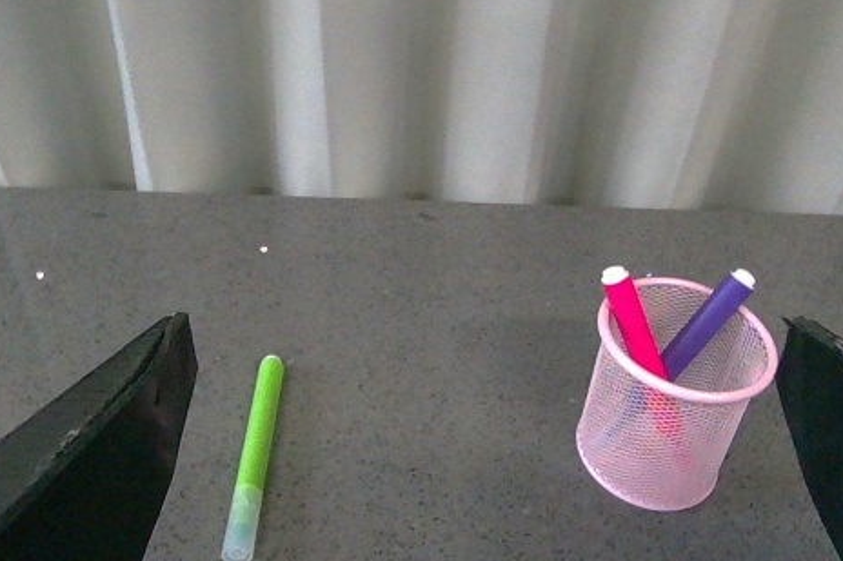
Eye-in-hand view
What distance along the pointing axis separates the jaws from the purple pen near 734,287? No need to be exact.
201 millimeters
Left/right offset of the purple pen near 734,287 with respect to the end effector? No need to be exact.
right: 146 millimeters
